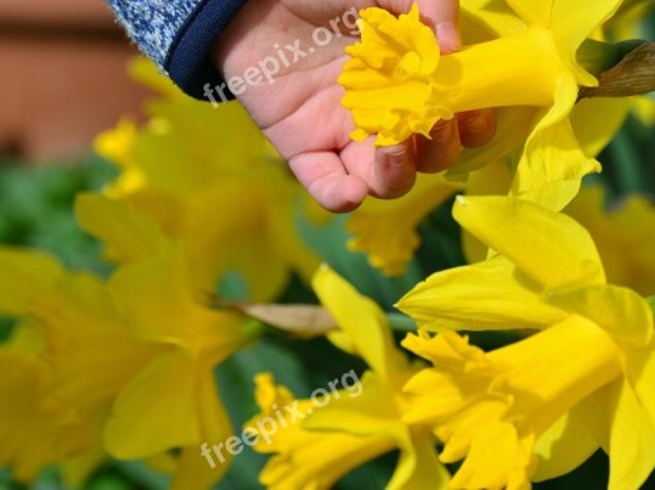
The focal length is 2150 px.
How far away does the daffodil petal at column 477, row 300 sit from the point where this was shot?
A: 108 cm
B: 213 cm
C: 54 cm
C
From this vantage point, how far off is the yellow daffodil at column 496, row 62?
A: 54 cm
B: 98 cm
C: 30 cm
A
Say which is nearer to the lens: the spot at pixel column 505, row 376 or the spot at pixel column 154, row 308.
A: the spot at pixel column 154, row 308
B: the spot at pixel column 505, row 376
B
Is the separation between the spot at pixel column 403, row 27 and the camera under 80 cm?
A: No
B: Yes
B
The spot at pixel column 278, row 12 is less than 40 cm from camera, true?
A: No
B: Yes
A
